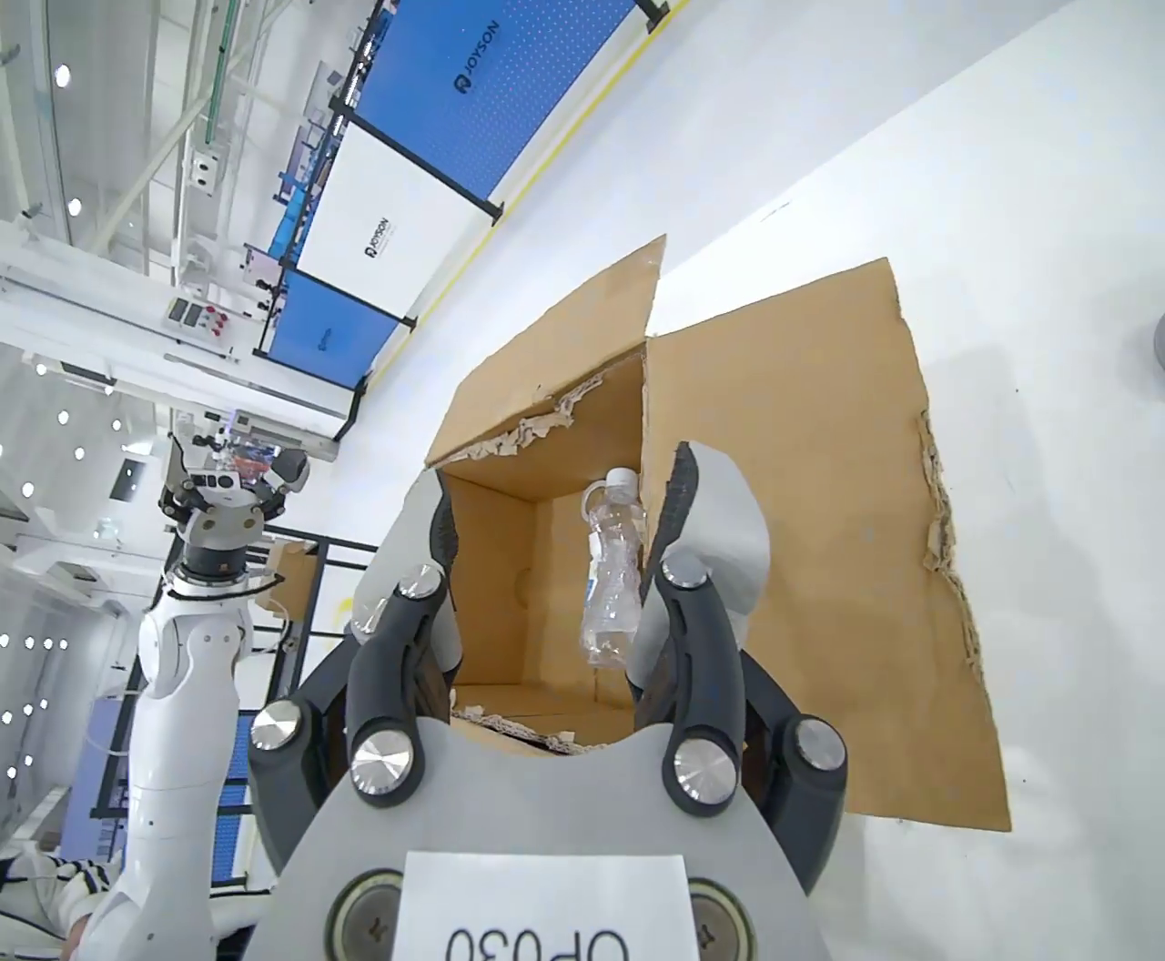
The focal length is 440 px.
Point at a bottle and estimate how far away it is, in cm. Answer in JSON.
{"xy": [612, 609], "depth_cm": 36.2}
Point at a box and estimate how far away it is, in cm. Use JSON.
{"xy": [806, 385], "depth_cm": 20.1}
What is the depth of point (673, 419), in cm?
23.8
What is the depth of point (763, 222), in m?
0.417
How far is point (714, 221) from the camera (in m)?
1.423
